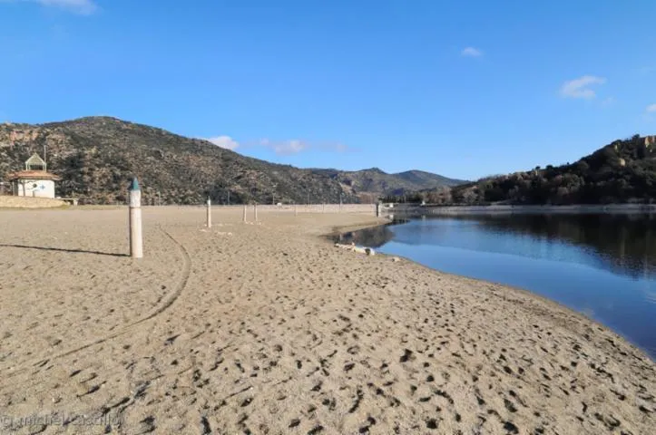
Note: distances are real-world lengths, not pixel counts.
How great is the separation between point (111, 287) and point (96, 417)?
16.6 ft

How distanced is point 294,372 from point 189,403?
50.9 inches

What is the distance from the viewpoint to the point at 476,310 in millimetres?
9438

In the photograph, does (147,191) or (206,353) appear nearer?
(206,353)

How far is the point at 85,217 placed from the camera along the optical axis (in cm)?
3250

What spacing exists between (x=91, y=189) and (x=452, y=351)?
252 feet

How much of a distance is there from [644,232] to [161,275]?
161 ft

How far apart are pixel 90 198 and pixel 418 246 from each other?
59178 mm

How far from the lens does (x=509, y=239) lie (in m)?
36.2

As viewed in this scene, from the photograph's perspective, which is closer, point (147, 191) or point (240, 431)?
point (240, 431)

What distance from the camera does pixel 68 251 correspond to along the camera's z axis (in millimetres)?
12336

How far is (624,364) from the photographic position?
23.8 feet

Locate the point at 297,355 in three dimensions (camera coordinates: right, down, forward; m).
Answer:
(-0.40, 1.77, 5.35)

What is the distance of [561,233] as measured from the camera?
4269 cm

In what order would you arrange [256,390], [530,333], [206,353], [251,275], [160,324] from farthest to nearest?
[251,275] > [530,333] > [160,324] > [206,353] > [256,390]

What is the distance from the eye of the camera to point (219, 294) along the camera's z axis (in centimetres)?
822

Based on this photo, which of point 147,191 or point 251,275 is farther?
point 147,191

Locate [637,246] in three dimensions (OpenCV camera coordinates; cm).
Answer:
(2224, 205, 2997)

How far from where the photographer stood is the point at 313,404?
13.5 feet

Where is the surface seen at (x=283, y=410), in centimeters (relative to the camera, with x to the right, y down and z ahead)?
(-42, 183, 395)

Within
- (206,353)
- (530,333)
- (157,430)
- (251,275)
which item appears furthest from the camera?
(251,275)

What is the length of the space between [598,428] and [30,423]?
5.56 metres

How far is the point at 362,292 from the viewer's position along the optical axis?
376 inches
